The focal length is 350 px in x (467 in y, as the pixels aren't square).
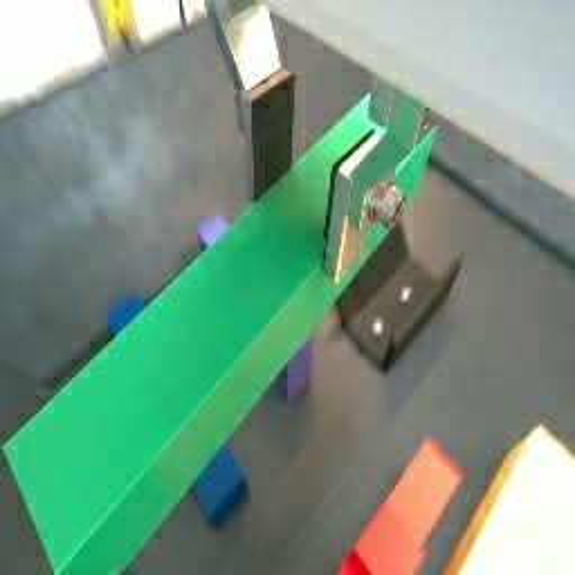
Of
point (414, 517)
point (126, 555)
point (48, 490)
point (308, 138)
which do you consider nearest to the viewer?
point (48, 490)

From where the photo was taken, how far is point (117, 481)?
110 millimetres

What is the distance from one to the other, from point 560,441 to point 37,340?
0.530m

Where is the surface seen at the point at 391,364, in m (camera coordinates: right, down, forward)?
(0.117, 0.059, 0.369)

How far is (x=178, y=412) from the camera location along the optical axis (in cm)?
12.1

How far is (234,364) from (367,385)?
265mm

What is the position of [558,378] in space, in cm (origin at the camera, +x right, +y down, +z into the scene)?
(29.0, 6.9, 36.4)

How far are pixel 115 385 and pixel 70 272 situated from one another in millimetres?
310

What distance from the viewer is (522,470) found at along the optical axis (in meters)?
0.271

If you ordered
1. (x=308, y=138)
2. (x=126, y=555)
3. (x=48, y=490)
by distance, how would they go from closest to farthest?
(x=48, y=490) → (x=126, y=555) → (x=308, y=138)

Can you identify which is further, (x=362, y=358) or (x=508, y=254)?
(x=508, y=254)

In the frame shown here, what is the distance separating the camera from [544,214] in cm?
46.6

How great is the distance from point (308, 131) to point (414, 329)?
0.890ft

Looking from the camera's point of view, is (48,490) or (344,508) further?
(344,508)

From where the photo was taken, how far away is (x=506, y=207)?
479mm

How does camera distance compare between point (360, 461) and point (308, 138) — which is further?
point (308, 138)

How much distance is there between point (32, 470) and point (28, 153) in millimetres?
344

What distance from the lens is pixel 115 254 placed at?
40.0 centimetres

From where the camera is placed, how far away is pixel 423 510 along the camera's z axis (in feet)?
0.814

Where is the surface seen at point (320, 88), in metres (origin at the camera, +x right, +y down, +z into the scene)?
(0.060, -0.231, 0.535)

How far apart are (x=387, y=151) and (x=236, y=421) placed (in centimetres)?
10.4

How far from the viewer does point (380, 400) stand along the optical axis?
1.176 feet

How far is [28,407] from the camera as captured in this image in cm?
33.5
